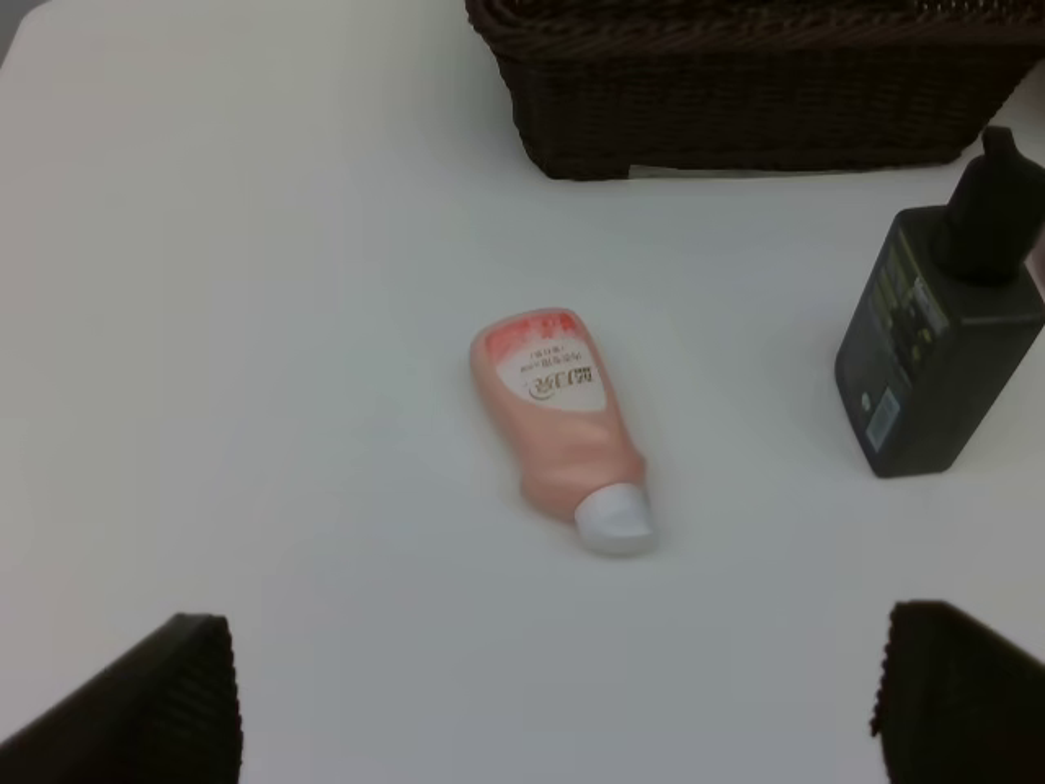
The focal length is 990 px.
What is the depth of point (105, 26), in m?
0.590
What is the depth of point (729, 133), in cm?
50.1
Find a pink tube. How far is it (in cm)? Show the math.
Pixel: (559, 422)
Opposite edges: (514, 460), (621, 416)
Apparent size = √((621 − 514)² + (460 − 416)²) = 116 px
Actual size ≈ 4.8 cm
Depth = focal length × actual size ÷ apparent size = 990 × 4.8 ÷ 116 = 41.0 cm
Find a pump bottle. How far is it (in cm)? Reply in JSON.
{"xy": [939, 351], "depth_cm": 35.3}
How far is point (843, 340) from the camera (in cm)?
43.7
